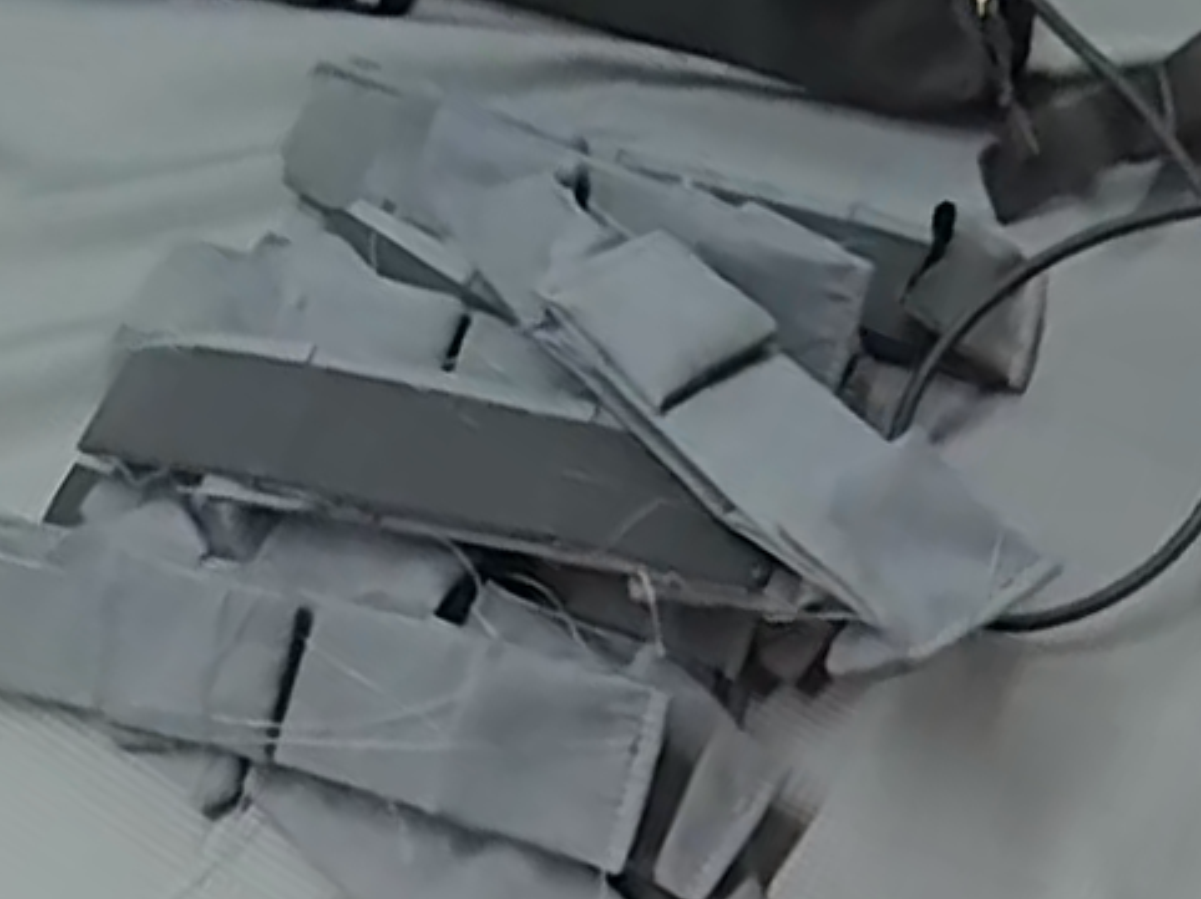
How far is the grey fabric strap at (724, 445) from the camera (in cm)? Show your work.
Endpoints: (508, 187), (971, 633)
True size: about 16.9 cm
Apparent size = sqrt((971 - 508)^2 + (633 - 187)^2) = 643 px
Focal length: about 1550 px
Depth = focal length * true size / apparent size = 1550 * 16.9 / 643 = 40.7 cm
